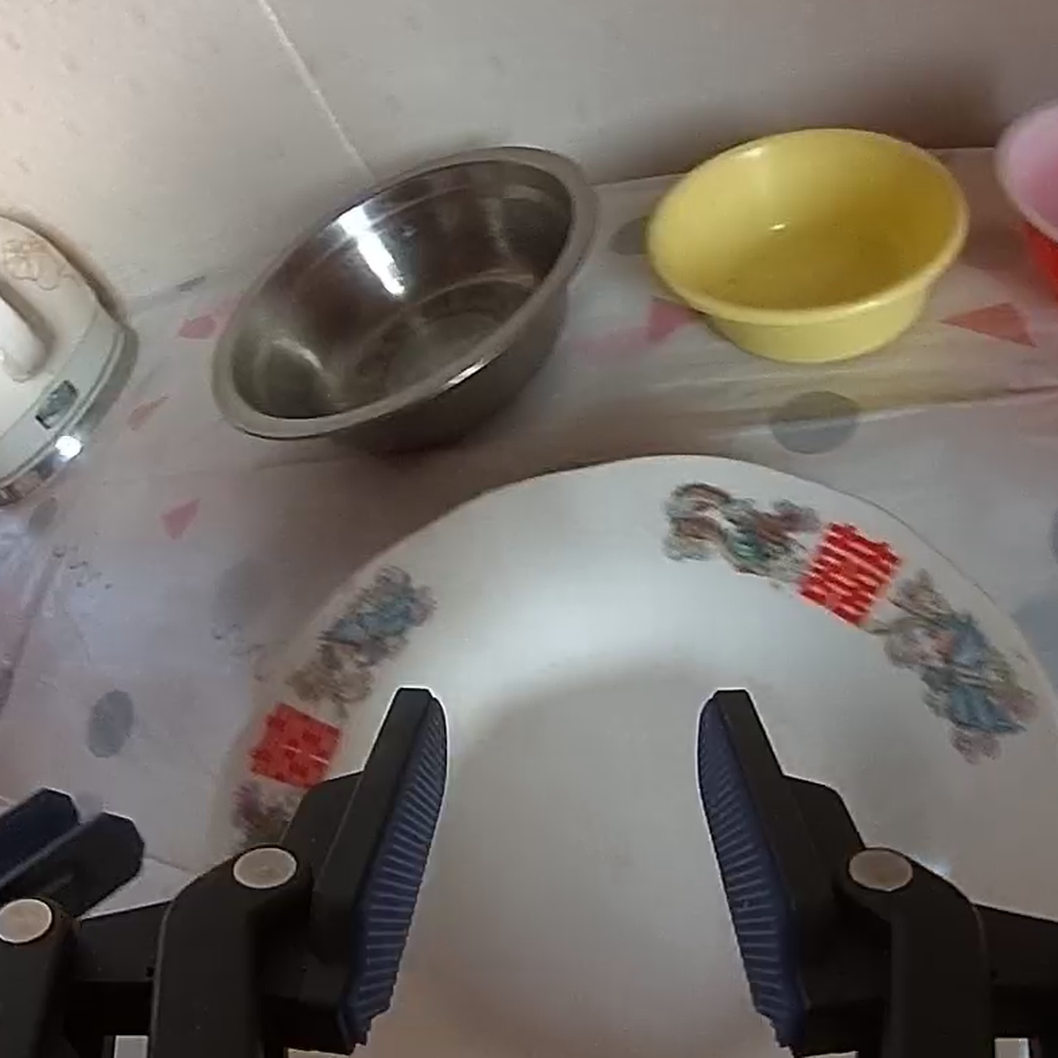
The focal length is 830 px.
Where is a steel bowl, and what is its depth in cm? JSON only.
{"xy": [412, 312], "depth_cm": 39.0}
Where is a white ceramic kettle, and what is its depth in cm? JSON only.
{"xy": [0, 349], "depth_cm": 35.9}
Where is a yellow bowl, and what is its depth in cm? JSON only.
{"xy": [816, 240], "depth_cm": 31.8}
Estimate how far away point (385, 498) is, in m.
0.318
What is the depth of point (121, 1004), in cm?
6.1
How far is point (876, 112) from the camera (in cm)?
36.8
